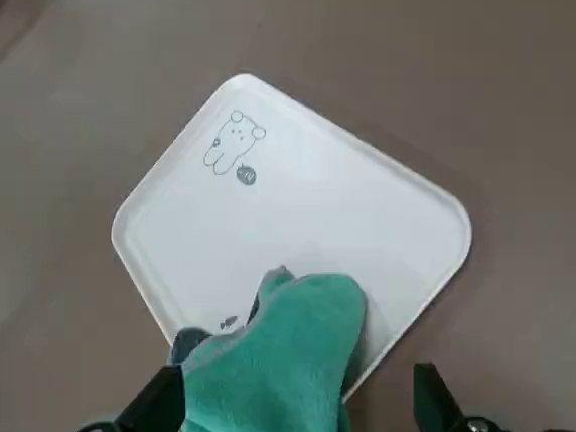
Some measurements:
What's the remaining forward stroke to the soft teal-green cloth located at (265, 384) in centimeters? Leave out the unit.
4
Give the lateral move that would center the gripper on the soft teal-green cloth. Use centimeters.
2 left
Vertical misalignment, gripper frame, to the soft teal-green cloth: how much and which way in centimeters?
3 down
